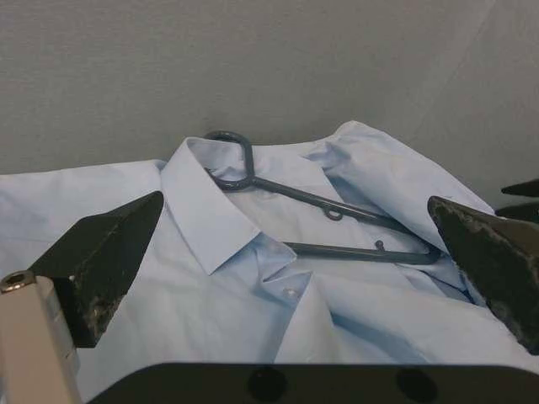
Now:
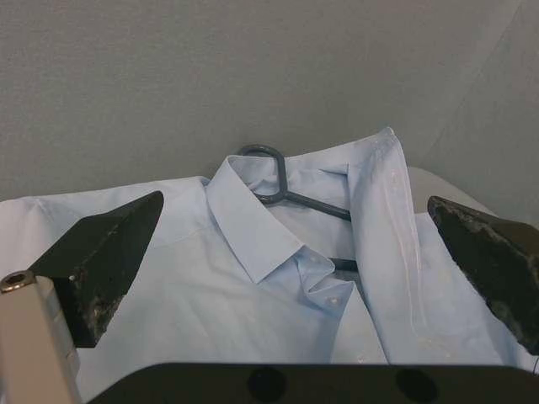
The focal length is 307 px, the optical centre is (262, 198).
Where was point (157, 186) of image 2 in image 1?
[108, 169]
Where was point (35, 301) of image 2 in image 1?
on the gripper
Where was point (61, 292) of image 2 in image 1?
on the gripper
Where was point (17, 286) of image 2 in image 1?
on the gripper
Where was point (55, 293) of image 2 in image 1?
on the gripper
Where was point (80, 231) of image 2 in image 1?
on the gripper
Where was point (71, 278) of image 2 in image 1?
on the gripper
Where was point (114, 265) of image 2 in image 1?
on the gripper
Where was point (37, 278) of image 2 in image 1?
on the gripper
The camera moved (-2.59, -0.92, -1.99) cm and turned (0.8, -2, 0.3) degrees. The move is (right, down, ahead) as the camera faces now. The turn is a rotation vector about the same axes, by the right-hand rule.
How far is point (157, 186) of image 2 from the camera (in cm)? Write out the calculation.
In image 1: (108, 169)
Lens distortion: small
With the camera's turn undone = (108, 169) rotated by (-0.8, 2, -0.3) degrees = (121, 175)
Shift in x = 121 - 157 = -36 px
Pixels from centre = 121 - 262 = -141 px
Depth = (focal length * move right - pixels from centre * move ahead) / shift = (307 * (-2.59) - (-141) * (-1.99)) / (-36) = (-795.13 - 280.59) / (-36) = -1075.72 / (-36) = 29.9 cm
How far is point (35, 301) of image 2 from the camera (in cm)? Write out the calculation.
In image 1: it moves with the camera, so can't triangulate
Depth ≈ 8.8 cm
